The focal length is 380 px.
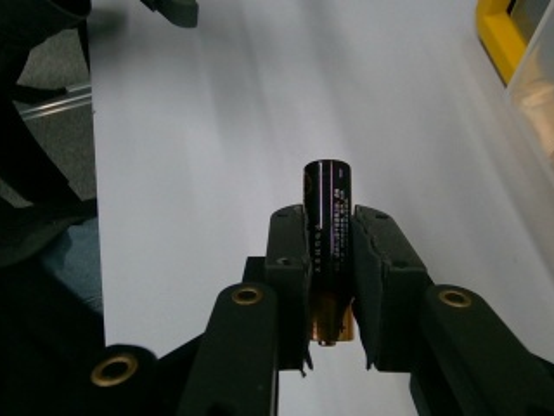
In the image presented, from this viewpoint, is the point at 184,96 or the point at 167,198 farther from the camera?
the point at 184,96

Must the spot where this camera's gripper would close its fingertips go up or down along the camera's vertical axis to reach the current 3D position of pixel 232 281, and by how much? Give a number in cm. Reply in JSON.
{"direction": "down", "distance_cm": 4.0}

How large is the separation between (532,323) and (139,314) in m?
0.233

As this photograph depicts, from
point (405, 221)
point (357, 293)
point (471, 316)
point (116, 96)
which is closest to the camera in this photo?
point (471, 316)

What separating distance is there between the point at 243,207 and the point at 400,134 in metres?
0.123

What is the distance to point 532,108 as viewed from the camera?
0.237 meters

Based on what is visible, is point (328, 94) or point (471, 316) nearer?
point (471, 316)

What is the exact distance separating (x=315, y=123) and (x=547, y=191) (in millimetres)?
160

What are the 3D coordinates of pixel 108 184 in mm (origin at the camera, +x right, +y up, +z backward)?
(-123, 17, -280)

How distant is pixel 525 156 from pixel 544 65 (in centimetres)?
5.8

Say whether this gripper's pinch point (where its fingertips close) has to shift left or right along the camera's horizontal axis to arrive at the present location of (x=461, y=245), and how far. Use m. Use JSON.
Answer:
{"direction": "right", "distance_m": 0.101}

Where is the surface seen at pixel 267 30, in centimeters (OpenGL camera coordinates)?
(-0.8, 15.3, -32.4)

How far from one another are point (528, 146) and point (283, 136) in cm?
16.8

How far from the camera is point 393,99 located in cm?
27.8

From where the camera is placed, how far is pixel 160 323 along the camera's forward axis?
0.777 feet

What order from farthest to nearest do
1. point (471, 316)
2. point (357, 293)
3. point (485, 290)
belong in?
point (485, 290) → point (357, 293) → point (471, 316)

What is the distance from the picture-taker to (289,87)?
0.973ft

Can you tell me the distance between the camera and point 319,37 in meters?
0.313

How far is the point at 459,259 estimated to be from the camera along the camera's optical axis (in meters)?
0.225

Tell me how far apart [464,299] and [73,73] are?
3.971 feet

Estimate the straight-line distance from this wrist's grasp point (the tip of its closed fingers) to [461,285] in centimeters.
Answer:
14.9

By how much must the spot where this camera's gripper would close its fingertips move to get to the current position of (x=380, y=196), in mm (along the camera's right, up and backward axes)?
(56, 14, -137)

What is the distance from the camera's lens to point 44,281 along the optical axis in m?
0.316

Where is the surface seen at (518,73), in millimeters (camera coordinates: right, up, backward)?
(161, 89, -243)

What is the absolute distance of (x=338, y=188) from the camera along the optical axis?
0.095 metres

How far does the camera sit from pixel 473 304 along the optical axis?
64 millimetres
